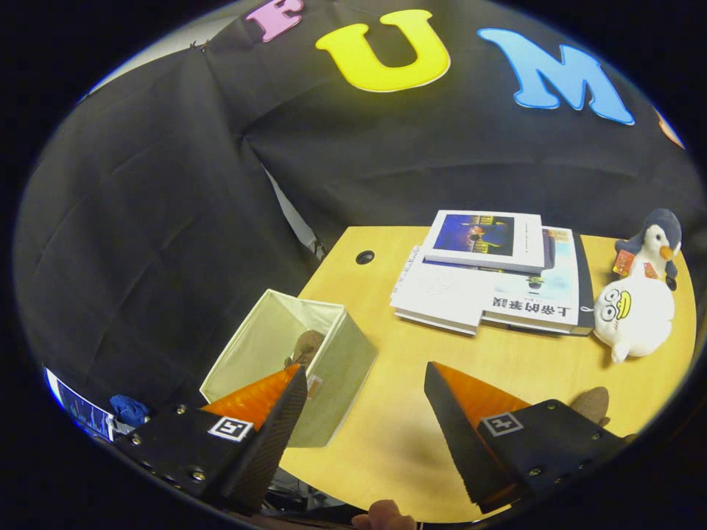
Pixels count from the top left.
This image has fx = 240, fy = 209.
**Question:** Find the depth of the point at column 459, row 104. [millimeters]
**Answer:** 399

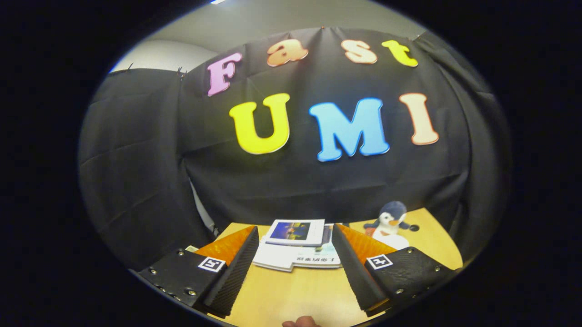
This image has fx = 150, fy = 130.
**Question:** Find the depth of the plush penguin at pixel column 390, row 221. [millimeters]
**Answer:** 403

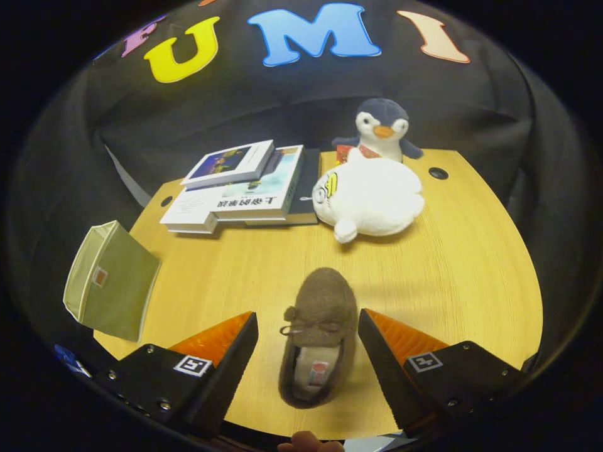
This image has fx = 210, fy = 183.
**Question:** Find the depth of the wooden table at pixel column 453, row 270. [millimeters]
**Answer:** 268

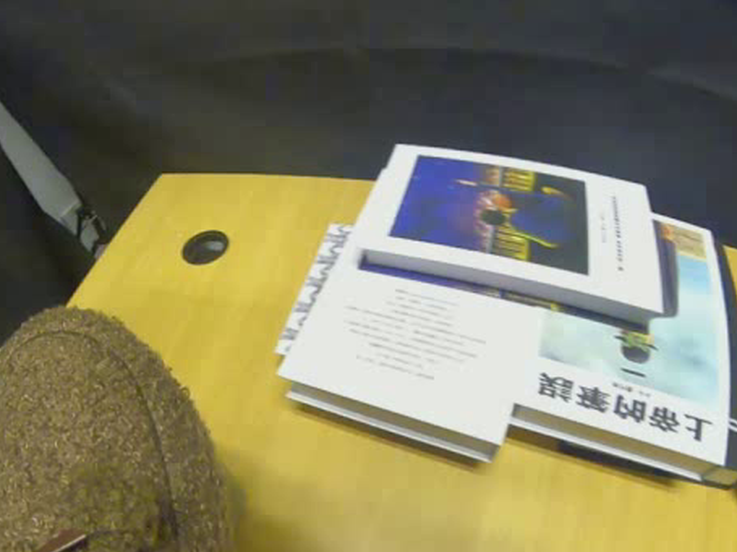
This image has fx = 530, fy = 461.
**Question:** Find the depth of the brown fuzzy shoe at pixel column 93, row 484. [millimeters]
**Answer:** 97

